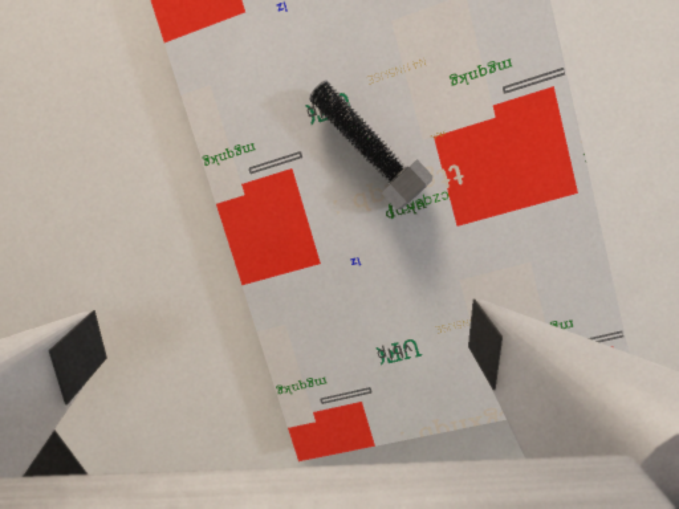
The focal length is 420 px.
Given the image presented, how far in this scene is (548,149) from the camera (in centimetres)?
15.5

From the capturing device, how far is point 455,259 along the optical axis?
0.16m

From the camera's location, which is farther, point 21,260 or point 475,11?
point 21,260

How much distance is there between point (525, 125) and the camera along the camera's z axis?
0.507ft

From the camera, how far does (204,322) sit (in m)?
0.19

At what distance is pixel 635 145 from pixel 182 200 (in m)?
0.19

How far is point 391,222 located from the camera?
16.5cm

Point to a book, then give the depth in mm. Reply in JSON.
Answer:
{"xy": [329, 227], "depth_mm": 168}

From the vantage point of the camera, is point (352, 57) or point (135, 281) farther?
point (135, 281)

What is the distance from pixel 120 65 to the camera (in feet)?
0.59

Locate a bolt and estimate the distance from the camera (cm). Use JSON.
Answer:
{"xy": [371, 147], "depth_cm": 15.1}

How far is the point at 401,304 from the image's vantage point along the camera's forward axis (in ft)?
0.56

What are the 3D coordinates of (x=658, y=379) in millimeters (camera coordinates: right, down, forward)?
(48, 19, 63)

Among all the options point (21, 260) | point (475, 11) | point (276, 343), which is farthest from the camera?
point (21, 260)

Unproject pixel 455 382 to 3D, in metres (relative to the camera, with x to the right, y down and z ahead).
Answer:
(0.048, 0.053, 0.171)

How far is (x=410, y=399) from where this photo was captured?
0.17 m

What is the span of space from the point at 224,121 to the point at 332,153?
1.78 inches

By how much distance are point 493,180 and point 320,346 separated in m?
0.10

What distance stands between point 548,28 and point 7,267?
25.6 cm
